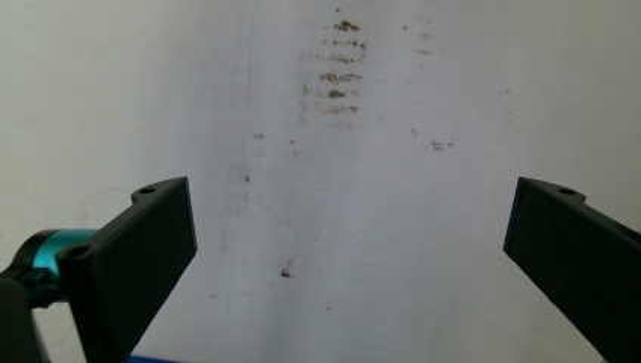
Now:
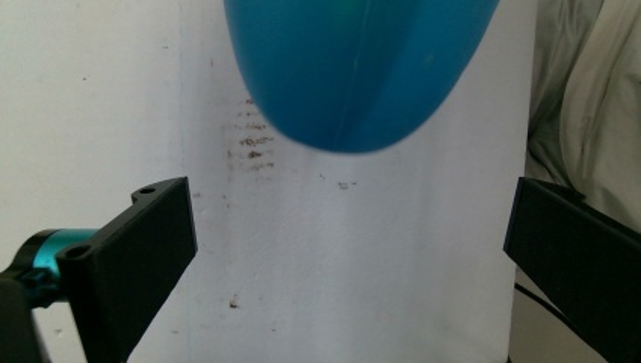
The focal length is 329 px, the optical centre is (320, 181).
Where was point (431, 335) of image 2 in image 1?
[512, 337]
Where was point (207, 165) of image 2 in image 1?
[277, 101]
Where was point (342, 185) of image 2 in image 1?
[436, 145]
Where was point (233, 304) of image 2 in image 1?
[285, 273]
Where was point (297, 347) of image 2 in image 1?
[353, 331]
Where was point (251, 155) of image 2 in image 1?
[332, 94]
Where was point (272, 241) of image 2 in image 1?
[343, 203]
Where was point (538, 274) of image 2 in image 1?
on the gripper
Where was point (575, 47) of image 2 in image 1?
out of view
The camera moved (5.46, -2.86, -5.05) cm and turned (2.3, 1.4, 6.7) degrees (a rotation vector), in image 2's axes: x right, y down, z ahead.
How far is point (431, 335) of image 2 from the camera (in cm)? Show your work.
In image 1: (512, 337)
Lens distortion: small
Without the rotation = (512, 337) rotated by (-2.3, -1.4, -6.7) degrees = (522, 328)
Shift in x = 522 - 431 = 91 px
Pixels from centre = 522 - 320 = 202 px
Depth = (focal length · move right - pixels from centre · move ahead) / shift = (329 · 5.46 - 202 · (-5.05)) / 91 = (1796.34 - (-1020.1)) / 91 = 2816.44 / 91 = 30.9 cm
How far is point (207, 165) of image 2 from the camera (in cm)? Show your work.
In image 1: (277, 101)
Lens distortion: small
Without the rotation = (277, 101) rotated by (-2.3, -1.4, -6.7) degrees = (261, 121)
Shift in x = 261 - 207 = 54 px
Pixels from centre = 261 - 320 = -59 px
Depth = (focal length · move right - pixels from centre · move ahead) / shift = (329 · 5.46 - (-59) · (-5.05)) / 54 = (1796.34 - 297.95) / 54 = 1498.39 / 54 = 27.7 cm
